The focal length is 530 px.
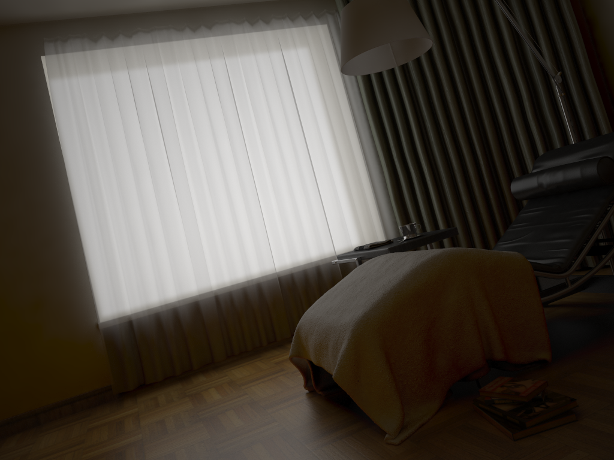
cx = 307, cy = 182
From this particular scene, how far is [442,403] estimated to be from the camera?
1.85m

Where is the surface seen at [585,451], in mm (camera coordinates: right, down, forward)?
(707, 684, 1345)

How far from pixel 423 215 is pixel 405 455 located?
238 centimetres

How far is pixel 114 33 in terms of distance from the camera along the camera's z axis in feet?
11.9

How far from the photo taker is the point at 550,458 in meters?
1.35

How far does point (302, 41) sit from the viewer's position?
13.2 feet

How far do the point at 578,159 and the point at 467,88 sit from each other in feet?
4.30

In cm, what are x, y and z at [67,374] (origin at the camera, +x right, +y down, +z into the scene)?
(-145, 116, 320)

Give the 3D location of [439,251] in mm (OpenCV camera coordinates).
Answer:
(506, 265, 2017)

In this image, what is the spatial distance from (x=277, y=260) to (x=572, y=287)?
1.99m

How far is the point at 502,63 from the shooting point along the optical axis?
3.60 metres

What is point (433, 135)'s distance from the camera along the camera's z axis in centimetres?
376

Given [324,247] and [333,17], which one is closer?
[324,247]

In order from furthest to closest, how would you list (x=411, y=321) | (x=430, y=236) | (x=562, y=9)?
(x=562, y=9) > (x=430, y=236) > (x=411, y=321)

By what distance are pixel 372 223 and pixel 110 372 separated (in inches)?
78.9

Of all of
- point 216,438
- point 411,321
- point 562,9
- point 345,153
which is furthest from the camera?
point 345,153

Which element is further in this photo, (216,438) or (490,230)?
(490,230)

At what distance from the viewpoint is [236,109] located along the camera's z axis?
12.2ft

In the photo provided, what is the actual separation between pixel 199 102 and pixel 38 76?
103 centimetres

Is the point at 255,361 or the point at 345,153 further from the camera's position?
the point at 345,153

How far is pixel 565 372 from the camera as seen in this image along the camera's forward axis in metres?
1.88

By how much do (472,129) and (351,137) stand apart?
0.88 meters

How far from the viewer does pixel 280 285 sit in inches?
144
